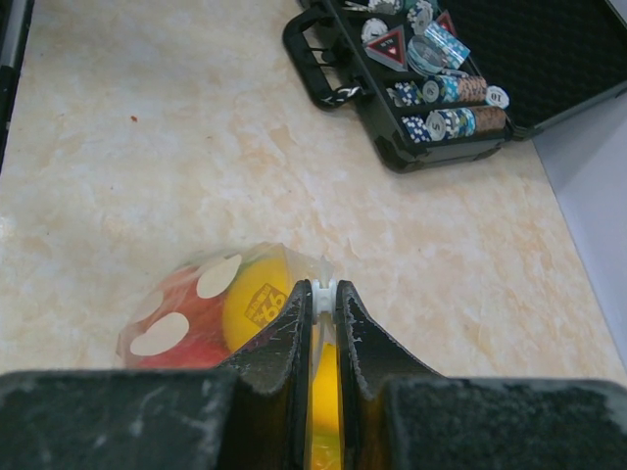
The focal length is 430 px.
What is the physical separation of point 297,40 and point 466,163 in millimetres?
285

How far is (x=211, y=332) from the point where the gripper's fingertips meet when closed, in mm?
96

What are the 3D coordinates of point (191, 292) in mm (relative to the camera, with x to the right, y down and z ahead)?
(-67, 32, 238)

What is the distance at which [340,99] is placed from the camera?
1.650 feet

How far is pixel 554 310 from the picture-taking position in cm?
53.5

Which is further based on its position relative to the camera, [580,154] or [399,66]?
[580,154]

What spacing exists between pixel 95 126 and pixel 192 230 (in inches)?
5.09

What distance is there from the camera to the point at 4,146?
0.360 m

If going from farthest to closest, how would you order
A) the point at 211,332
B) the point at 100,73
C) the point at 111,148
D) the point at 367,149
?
the point at 367,149
the point at 100,73
the point at 111,148
the point at 211,332

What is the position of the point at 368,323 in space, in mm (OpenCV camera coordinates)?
(14, 22, 104)

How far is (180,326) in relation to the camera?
8.88 inches

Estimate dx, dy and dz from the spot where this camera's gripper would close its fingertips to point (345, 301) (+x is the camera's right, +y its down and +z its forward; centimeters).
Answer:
(0.4, -0.3, -2.8)

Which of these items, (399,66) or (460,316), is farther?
(399,66)

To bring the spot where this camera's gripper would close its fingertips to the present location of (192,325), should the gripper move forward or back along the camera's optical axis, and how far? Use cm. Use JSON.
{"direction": "forward", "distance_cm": 7.6}

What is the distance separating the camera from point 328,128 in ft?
1.677

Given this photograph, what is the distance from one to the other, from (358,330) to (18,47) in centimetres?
45.1

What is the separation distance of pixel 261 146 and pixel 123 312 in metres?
0.218

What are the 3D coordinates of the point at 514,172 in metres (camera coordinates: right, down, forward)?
(0.312, -0.096, 0.635)

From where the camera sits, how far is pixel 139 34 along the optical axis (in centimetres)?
45.8

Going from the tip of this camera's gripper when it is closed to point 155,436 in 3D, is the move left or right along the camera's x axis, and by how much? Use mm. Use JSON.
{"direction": "left", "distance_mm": 17}

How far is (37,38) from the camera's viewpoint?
40.9cm

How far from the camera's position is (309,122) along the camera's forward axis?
0.502 m

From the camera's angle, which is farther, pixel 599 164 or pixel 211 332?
pixel 599 164

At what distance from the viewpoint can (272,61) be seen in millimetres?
523

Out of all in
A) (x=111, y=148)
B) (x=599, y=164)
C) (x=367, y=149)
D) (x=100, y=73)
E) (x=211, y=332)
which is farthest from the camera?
(x=599, y=164)

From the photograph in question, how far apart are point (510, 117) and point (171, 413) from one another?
65.1 centimetres

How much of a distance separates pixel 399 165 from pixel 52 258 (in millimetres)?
363
